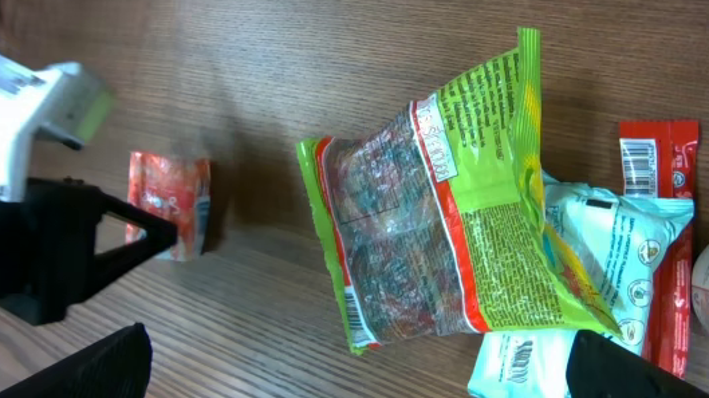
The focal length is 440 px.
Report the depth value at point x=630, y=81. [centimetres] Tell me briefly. Roughly 22.3 cm.
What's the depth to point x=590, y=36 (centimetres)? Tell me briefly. That's 23.0 cm.
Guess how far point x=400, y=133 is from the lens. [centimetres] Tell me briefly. Depth: 22.9 cm.
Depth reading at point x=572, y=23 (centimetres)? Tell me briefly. It's 23.3 cm away.
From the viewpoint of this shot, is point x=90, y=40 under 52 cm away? yes
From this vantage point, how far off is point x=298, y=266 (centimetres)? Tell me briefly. I'd say 29.6 cm.
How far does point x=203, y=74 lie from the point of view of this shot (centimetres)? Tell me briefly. The camera is 32.4 cm from point x=203, y=74.
